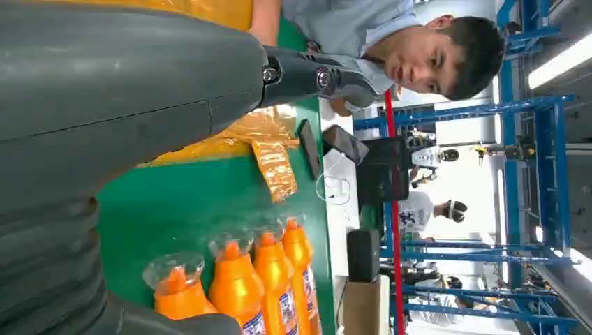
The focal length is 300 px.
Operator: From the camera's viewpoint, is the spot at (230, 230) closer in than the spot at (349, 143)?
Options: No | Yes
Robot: Yes
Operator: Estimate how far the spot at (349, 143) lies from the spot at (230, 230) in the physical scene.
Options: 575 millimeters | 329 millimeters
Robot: 575 millimeters
